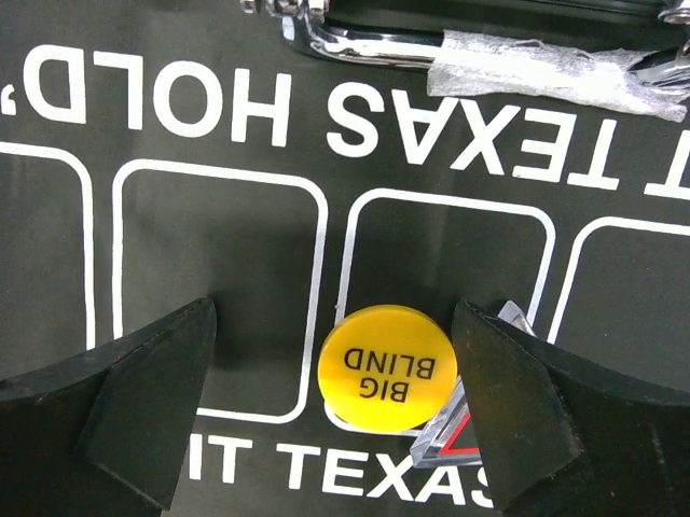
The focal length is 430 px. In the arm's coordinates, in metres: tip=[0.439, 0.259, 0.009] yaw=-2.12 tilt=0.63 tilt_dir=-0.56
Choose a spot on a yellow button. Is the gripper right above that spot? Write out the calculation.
Yellow button: at (386, 361)
Going straight down, the gripper lands at: (334, 308)
Error right in the picture ≈ 0.018 m
Error up in the picture ≈ -0.016 m
Picture right, in the arm's axes = (cos(yaw), sin(yaw)) = (cos(-2.12), sin(-2.12)) = (-0.522, -0.853)
Picture up, in the arm's axes = (-sin(yaw), cos(yaw)) = (0.853, -0.522)
Move = error right × picture right + error up × picture up = 0.018 × (-0.522, -0.853) + (-0.016) × (0.853, -0.522) = (-0.023, -0.007) m
Target = tip + move = (0.439, 0.259) + (-0.023, -0.007) = (0.416, 0.252) m
Length of the move = √((-0.023)² + (-0.007)²) = 0.024 m
Lined up (within 0.02 m)? 0.024 ≥ 0.02, so no
